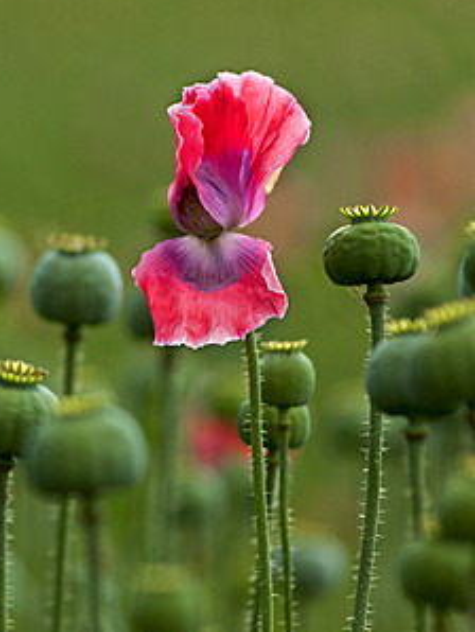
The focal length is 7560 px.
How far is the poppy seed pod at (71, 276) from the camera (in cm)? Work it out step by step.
Edge pixels: (30, 282), (123, 282)
Physical size ≈ 3.6 cm
Size in pixels = 123 − 30 = 93 px
Depth = focal length × physical size / size in pixels = 7560 × 3.6 / 93 = 292.6 cm
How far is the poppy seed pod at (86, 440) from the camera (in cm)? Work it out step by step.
Edge pixels: (25, 452), (147, 452)
Physical size ≈ 4.3 cm
Size in pixels = 147 − 25 = 122 px
Depth = focal length × physical size / size in pixels = 7560 × 4.3 / 122 = 266.5 cm
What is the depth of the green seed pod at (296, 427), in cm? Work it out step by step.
Edge pixels: (236, 422), (311, 428)
Physical size ≈ 2.8 cm
Size in pixels = √((311 − 236)² + (428 − 422)²) = 75 px
Depth = focal length × physical size / size in pixels = 7560 × 2.8 / 75 = 282.2 cm
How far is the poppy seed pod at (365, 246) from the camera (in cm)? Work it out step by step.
Edge pixels: (322, 249), (420, 249)
Physical size ≈ 3.6 cm
Size in pixels = 420 − 322 = 98 px
Depth = focal length × physical size / size in pixels = 7560 × 3.6 / 98 = 277.7 cm
